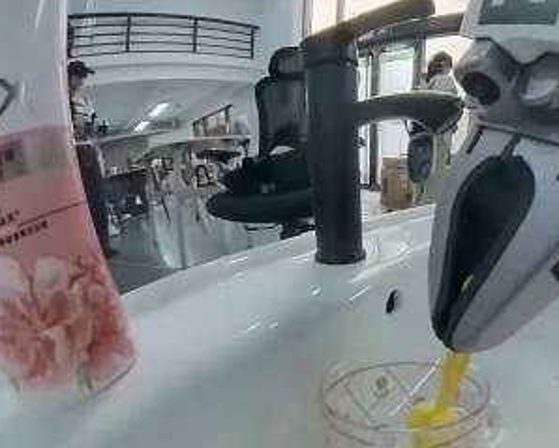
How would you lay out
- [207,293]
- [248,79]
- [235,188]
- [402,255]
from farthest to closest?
[248,79] → [235,188] → [402,255] → [207,293]

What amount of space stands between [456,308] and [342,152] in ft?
0.494

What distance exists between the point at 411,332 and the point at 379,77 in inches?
188.50

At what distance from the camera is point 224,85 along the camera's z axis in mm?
5561

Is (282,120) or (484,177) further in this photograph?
(282,120)

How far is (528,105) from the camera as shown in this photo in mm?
81

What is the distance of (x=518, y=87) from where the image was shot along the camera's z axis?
8.3 cm

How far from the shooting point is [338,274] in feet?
0.704

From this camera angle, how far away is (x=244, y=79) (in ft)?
18.209

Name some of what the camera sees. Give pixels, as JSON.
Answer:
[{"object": "brush", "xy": [443, 390]}]

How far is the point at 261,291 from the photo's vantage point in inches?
7.84

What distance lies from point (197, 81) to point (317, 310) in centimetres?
601.1

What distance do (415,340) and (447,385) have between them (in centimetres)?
10.6

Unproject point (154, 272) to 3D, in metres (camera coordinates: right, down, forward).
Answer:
(-0.829, 0.280, 1.941)

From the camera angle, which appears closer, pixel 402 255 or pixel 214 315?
pixel 214 315

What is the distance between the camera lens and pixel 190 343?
0.494ft

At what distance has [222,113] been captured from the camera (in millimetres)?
5744

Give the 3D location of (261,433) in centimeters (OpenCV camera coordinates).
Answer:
(-1.7, 10.0, 11.9)
